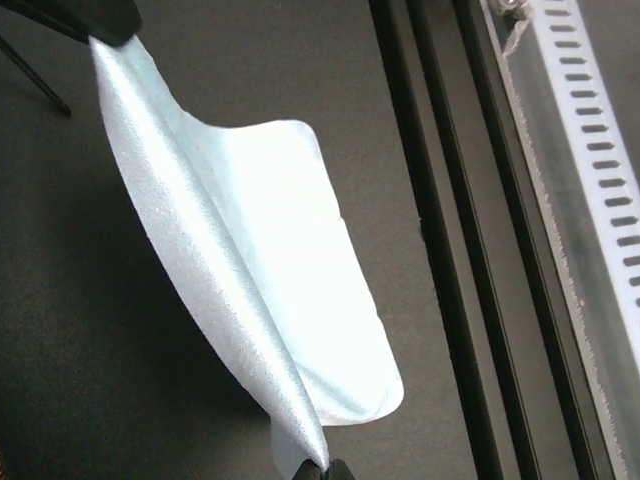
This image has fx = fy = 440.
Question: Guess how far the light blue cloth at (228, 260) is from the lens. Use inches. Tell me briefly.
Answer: The distance between the lens and the light blue cloth at (228, 260) is 4.3 inches.

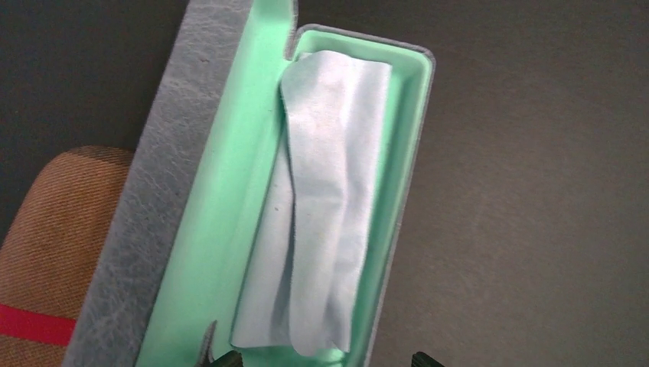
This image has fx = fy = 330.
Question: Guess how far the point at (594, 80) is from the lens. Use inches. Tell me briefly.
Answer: The distance between the lens and the point at (594, 80) is 6.8 inches.

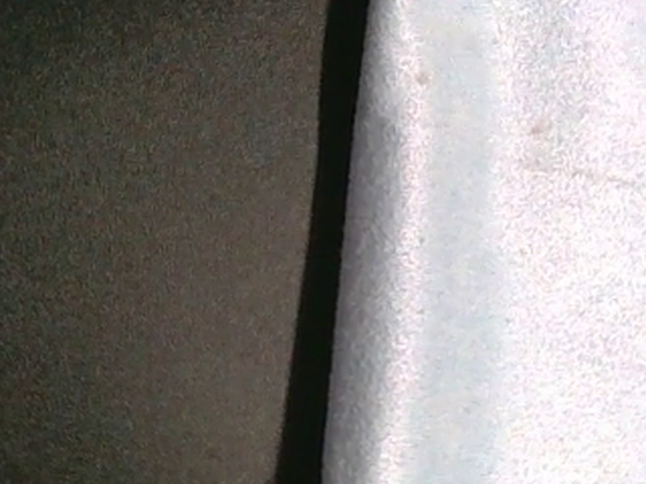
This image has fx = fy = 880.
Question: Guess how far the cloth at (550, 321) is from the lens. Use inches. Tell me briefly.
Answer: The distance between the lens and the cloth at (550, 321) is 4.8 inches.

